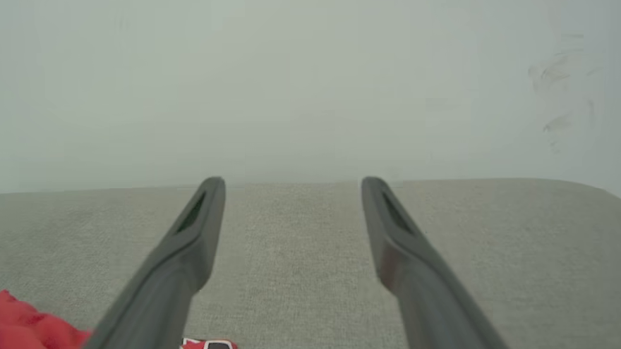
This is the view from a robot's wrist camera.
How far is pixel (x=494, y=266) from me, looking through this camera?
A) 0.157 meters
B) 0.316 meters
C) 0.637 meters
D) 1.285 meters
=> B
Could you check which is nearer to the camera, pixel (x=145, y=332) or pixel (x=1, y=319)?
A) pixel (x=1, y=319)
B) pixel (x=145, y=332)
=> B
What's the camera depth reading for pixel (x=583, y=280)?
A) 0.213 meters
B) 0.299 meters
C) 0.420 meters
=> B
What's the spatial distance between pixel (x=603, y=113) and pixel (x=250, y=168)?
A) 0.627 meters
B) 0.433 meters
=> A
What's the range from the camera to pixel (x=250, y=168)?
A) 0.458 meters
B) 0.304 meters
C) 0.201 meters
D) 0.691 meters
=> D
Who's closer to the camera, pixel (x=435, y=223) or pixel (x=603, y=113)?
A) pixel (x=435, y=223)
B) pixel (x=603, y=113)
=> A
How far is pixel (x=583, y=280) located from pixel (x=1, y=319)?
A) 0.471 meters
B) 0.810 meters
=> A
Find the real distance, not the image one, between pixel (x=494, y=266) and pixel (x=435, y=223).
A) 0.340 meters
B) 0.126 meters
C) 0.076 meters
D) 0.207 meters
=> C
